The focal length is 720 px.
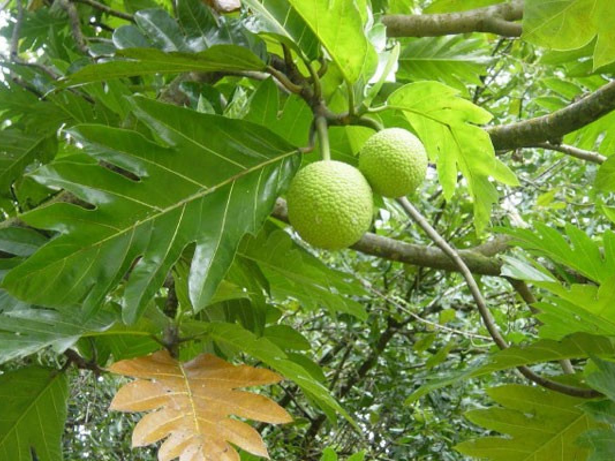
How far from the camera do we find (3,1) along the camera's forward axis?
2837 millimetres

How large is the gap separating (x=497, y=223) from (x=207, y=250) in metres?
1.74

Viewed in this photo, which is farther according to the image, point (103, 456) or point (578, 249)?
point (103, 456)

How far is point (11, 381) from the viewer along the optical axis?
155cm

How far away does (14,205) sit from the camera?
7.69 feet

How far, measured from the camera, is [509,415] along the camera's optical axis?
1.61 meters

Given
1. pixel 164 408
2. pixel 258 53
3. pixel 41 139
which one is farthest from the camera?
pixel 41 139

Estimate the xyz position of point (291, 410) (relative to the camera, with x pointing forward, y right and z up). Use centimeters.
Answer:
(310, -7, -77)

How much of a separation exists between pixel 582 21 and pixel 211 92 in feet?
2.47

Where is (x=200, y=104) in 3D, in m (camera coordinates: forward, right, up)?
(1.42, -0.21, 0.25)

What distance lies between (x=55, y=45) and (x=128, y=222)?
57.9 inches

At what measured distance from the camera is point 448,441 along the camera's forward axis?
2.63 metres

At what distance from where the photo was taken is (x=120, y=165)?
126cm

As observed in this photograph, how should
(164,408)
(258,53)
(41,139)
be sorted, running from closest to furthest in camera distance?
(164,408) < (258,53) < (41,139)

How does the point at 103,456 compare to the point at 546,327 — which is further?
the point at 103,456

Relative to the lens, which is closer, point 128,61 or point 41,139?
point 128,61

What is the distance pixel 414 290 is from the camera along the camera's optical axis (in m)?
3.01

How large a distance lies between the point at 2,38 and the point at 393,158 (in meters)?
2.84

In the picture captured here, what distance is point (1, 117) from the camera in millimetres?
2287

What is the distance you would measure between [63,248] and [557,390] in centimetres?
106

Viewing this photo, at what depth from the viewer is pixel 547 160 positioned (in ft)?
11.3

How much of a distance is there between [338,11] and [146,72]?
35cm

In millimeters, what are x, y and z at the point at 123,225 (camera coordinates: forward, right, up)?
(1237, -313, 8)
